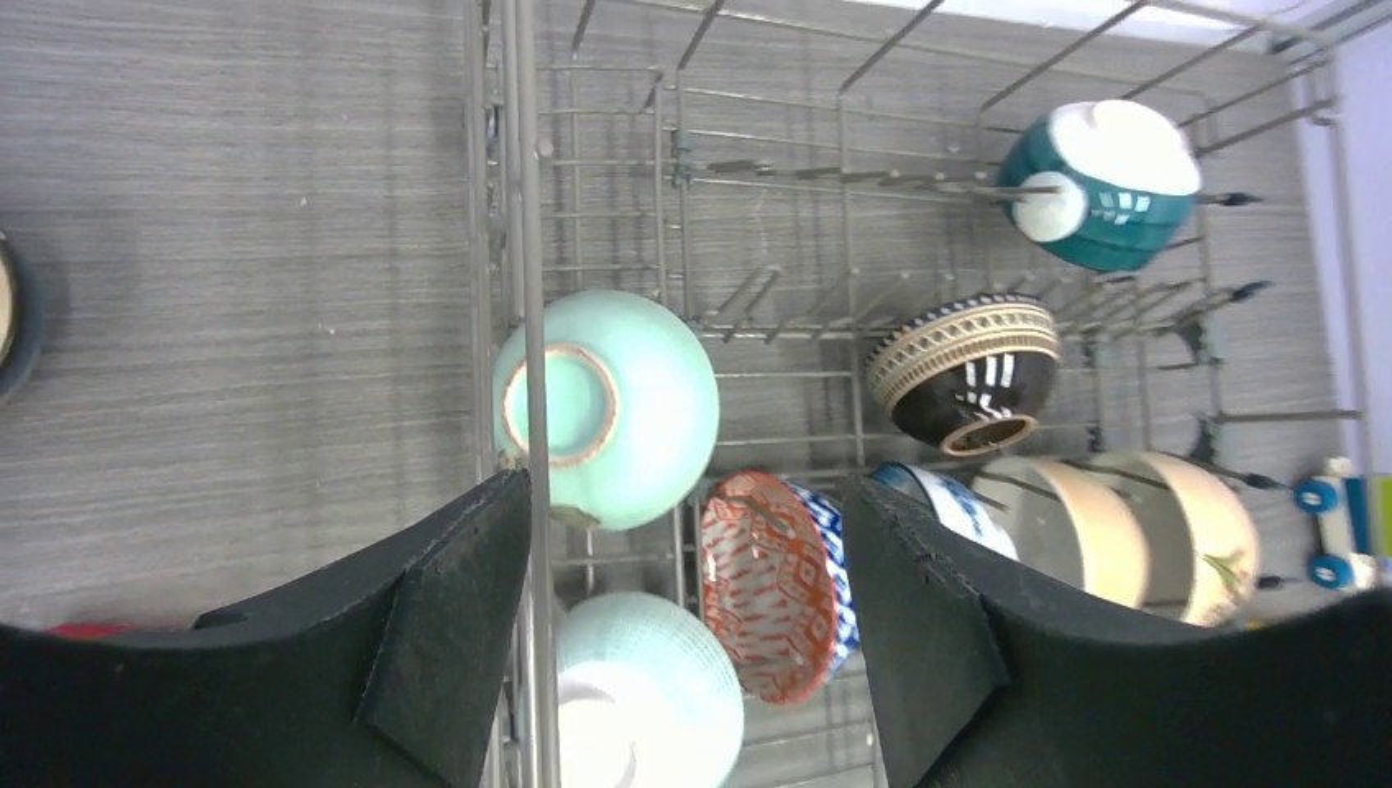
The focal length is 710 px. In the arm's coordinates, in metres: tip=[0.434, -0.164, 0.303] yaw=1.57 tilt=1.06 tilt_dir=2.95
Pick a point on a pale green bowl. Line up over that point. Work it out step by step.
Pale green bowl: pixel (608, 407)
Going straight down, the gripper lands at: (556, 497)
Offset right in the image ≈ 0.017 m
Offset up in the image ≈ 0.037 m
Image right, in the arm's axes = (cos(yaw), sin(yaw)) = (cos(1.57), sin(1.57)) = (0.001, 1.000)
Image up, in the arm's axes = (-sin(yaw), cos(yaw)) = (-1.000, 0.001)
Move = offset right × image right + offset up × image up = 0.017 × (0.001, 1.000) + 0.037 × (-1.000, 0.001) = (-0.037, 0.017) m
Goal = tip + move = (0.434, -0.164) + (-0.037, 0.017) = (0.397, -0.147) m
Distance to move = √((-0.037)² + 0.017²) = 0.041 m
Lined up already (within 0.02 m)? 0.041 ≥ 0.02, so no
